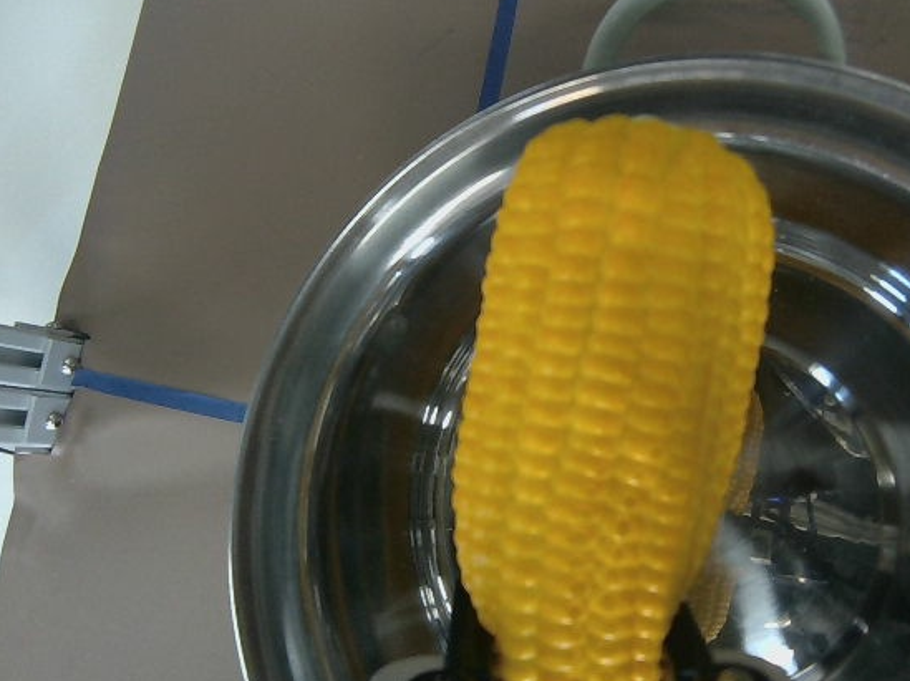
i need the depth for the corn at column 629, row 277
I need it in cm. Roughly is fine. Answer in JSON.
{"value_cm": 14}
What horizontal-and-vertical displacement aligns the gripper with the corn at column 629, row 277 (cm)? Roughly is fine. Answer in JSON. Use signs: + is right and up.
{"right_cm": 1, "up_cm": 7}
